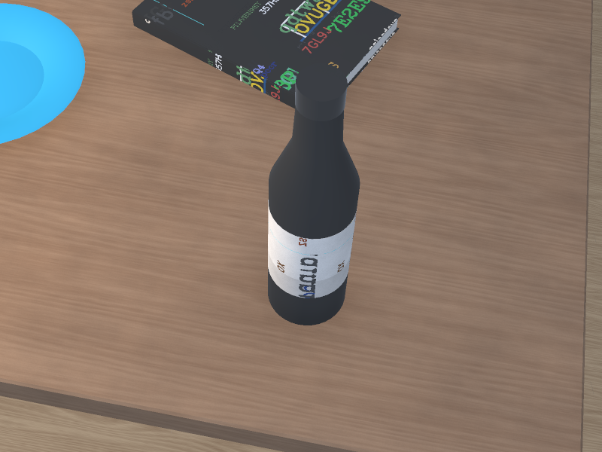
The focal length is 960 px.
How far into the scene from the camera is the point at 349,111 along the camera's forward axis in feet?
2.79

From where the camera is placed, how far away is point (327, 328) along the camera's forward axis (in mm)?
724

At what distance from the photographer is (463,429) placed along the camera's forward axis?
26.81 inches

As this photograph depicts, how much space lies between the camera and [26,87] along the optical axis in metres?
0.85

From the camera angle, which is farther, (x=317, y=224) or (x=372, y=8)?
(x=372, y=8)

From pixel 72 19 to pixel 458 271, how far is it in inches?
17.23

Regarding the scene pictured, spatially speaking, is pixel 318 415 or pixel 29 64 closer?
pixel 318 415

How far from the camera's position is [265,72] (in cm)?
85.1

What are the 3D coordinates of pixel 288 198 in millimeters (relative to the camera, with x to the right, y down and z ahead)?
(-8, -17, 611)

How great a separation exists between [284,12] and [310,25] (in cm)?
2.9

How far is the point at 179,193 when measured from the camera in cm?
79.3

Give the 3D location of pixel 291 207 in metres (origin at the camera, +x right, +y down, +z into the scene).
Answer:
(-0.006, -0.012, 0.613)

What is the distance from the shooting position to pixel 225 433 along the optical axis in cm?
69.0

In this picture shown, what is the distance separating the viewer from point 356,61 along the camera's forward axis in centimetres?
86.3

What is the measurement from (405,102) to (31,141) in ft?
1.07

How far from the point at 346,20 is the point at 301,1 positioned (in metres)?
0.05

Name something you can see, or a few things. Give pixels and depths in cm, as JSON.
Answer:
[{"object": "book", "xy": [272, 36], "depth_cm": 87.8}]

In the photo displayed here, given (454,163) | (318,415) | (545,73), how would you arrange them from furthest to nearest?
1. (545,73)
2. (454,163)
3. (318,415)
